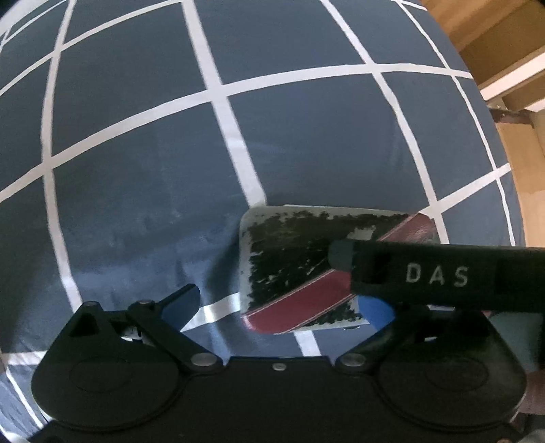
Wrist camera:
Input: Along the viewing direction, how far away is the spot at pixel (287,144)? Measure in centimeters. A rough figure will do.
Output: About 18 cm
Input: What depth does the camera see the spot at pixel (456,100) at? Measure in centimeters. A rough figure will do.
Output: About 23 cm
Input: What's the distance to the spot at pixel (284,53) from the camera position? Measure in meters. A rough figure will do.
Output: About 0.19 m
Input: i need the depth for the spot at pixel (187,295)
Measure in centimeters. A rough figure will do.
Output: About 12 cm
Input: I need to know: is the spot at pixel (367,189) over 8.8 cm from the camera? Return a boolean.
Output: True
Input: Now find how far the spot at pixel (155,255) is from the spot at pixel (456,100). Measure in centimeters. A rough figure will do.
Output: About 36 cm
